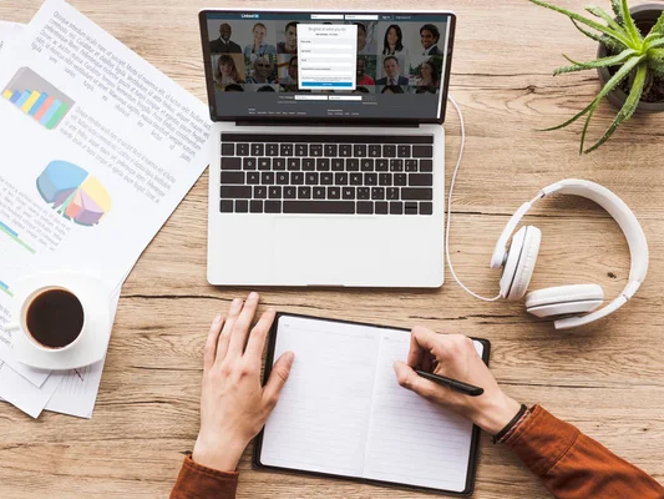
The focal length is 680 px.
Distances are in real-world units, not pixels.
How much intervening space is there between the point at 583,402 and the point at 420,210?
1.24ft

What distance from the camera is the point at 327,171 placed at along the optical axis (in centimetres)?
102

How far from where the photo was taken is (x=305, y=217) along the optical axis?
1.01m

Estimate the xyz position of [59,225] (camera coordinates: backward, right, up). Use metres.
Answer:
(-1.04, -0.41, 0.04)

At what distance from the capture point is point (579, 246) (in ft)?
3.40

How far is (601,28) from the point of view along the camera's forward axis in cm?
90

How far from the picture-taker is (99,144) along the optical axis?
1045 millimetres

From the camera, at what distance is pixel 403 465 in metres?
1.01

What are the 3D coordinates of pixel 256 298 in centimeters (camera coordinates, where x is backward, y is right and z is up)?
(-102, -11, -7)

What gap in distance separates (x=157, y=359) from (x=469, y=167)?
0.55 metres

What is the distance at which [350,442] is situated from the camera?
1.01 meters

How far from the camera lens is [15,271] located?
3.38ft

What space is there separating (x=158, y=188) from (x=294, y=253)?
23cm

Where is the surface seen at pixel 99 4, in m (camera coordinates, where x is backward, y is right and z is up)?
(-1.06, -0.36, 0.38)

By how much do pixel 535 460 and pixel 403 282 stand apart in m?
0.31

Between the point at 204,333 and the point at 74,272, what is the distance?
0.21m

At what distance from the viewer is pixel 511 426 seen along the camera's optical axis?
38.1 inches

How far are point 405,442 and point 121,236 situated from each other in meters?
0.53
